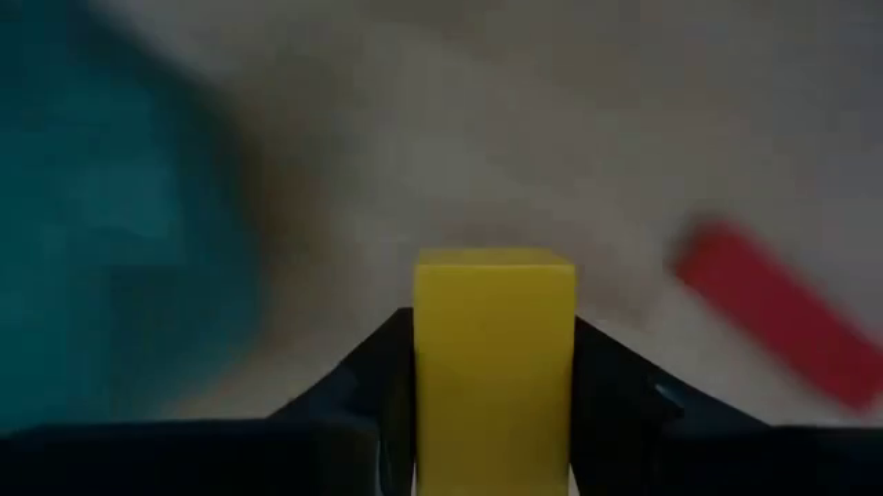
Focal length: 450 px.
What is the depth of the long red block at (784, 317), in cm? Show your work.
Physical size ≈ 2.8 cm
Endpoints: (764, 343), (807, 290)
Size in pixels = √((807 − 764)² + (343 − 290)²) = 68 px
Depth = focal length × physical size ÷ size in pixels = 450 × 2.8 ÷ 68 = 18.5 cm
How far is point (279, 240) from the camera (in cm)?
21.7
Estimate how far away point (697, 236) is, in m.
0.20
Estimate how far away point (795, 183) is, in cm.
19.1
